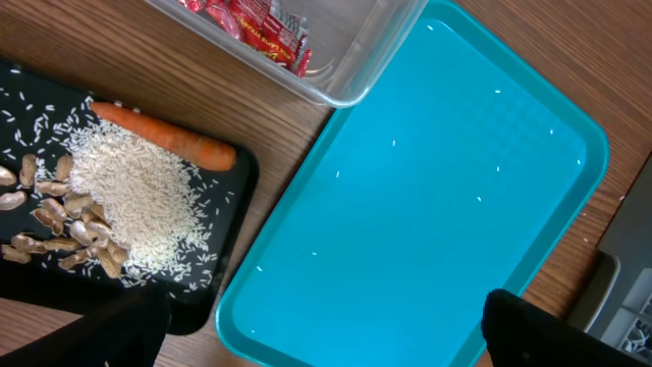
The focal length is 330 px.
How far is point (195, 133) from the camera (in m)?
0.29
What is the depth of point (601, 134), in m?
0.36
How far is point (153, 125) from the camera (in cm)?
28.2
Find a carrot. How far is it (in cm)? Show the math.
Pixel: (207, 152)
Opposite edges: (96, 114), (234, 162)
Size in pixels = √((234 - 96)² + (162 - 114)²) = 146 px
True size ≈ 12.5 cm
Depth = focal length · true size / size in pixels = 330 · 12.5 / 146 = 28.3 cm
